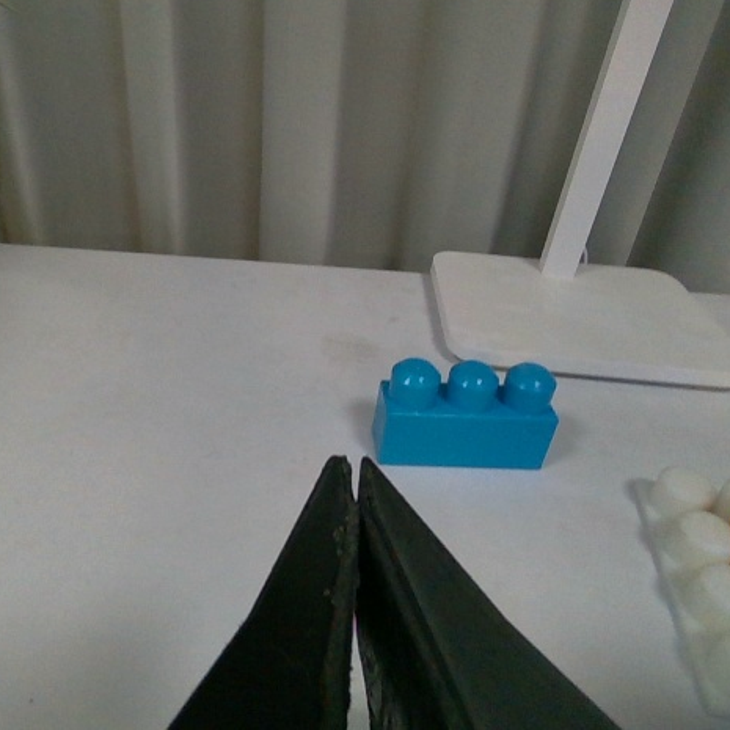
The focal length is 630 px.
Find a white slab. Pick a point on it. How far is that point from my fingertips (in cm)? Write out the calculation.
Where the fingertips would meet: at (347, 476), depth ≈ 10.2 cm
White slab: at (614, 322), depth ≈ 47.8 cm
Forward = object depth - fingertip depth = 47.8 - 10.2 = 37.6 cm
Right of the fingertips ≈ 24.3 cm
Down from the fingertips ≈ -4.9 cm
Total distance = √(forward² + right² + down²) = √(37.6² + 24.3² + (-4.9)²) = 45.0 cm
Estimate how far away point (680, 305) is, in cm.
50.7
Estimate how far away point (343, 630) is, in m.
0.065
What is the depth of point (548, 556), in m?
0.310
